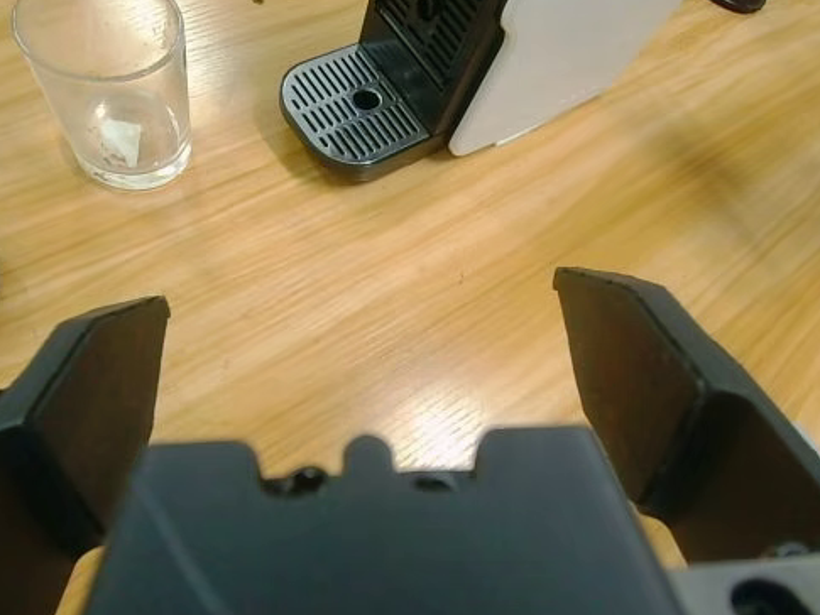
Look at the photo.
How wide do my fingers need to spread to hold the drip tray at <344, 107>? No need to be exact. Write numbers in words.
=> Nine centimetres
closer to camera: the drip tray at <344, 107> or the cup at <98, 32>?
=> The cup
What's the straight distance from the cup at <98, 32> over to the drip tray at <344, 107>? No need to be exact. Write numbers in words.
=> Fourteen centimetres
